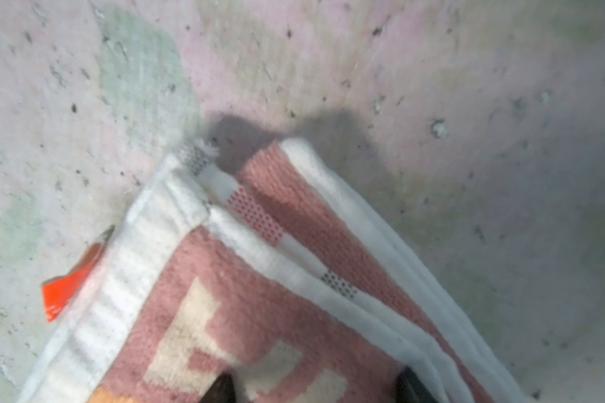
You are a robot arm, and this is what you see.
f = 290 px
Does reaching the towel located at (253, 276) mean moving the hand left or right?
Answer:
left
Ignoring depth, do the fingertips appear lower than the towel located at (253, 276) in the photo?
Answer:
yes
